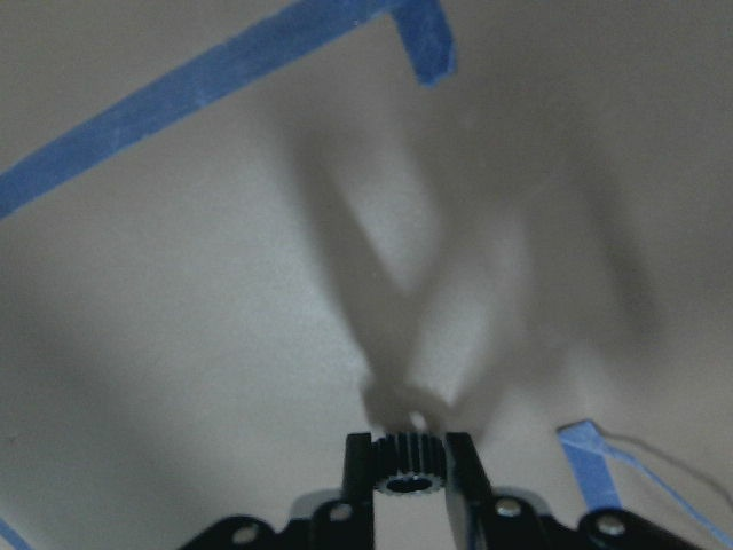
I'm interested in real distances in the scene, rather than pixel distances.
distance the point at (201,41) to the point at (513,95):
7.0 centimetres.
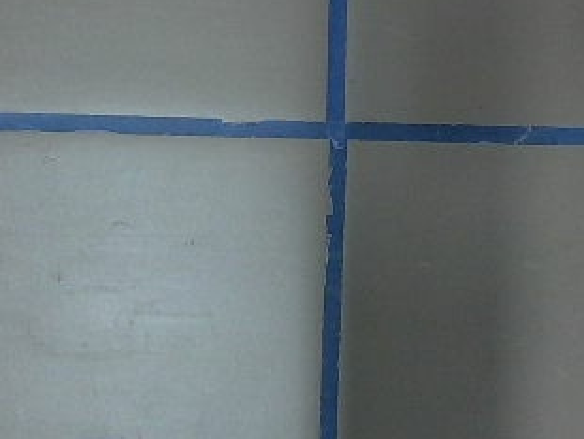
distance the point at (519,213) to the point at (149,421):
23.8 centimetres.
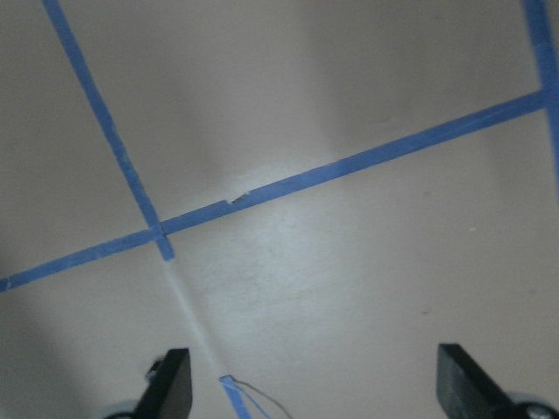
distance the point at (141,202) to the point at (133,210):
1.0 centimetres.
